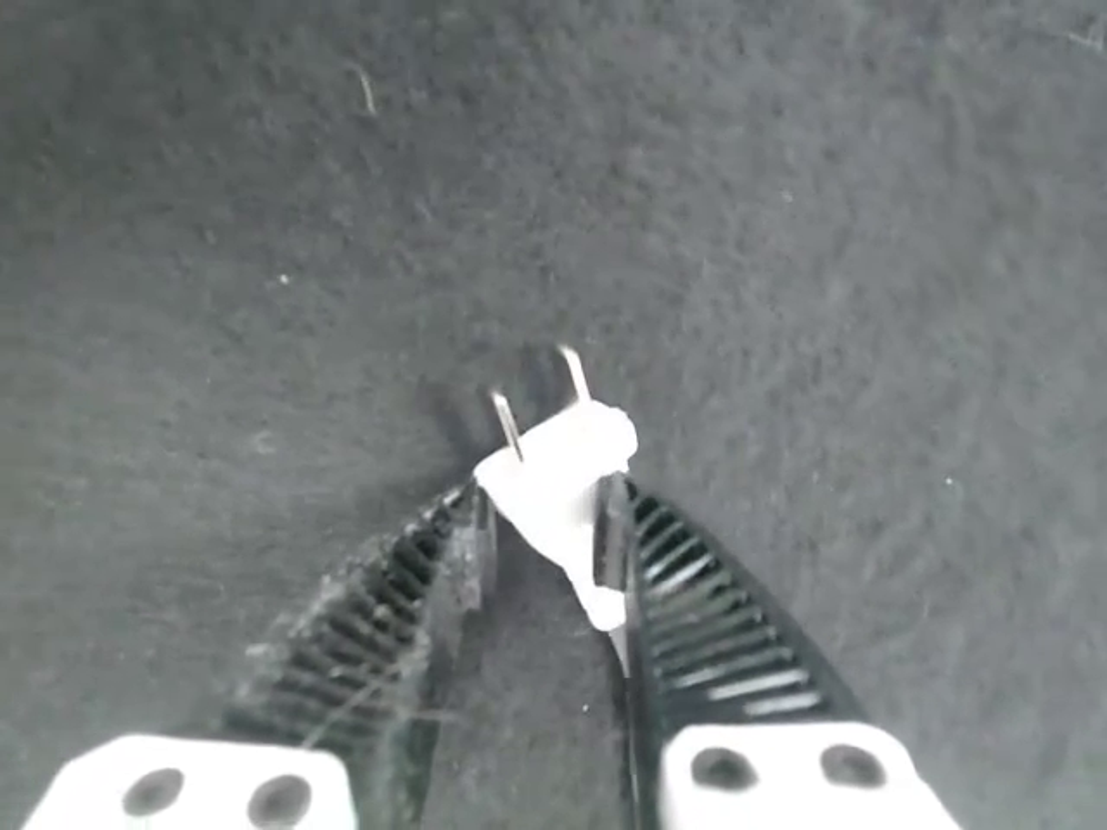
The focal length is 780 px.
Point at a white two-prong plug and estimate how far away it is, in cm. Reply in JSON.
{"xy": [543, 476], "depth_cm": 12.2}
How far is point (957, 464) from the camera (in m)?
0.14
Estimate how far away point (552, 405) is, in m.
0.12
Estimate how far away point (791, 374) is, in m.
0.13
